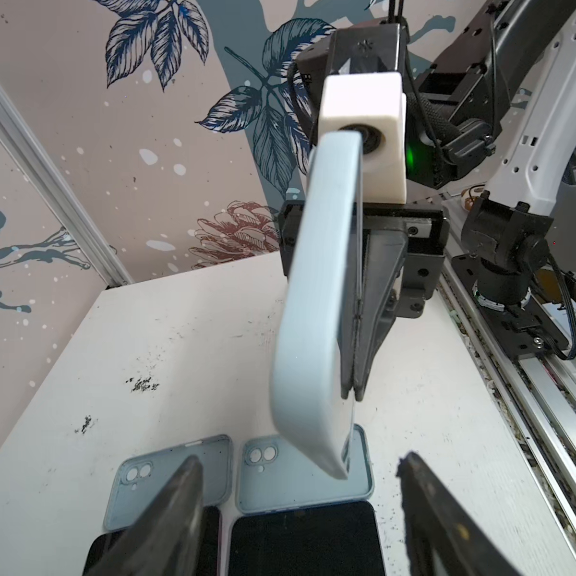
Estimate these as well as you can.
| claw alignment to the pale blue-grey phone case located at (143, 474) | 196 millimetres left, 298 millimetres down |
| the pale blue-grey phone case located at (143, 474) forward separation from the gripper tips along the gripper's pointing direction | 198 millimetres |
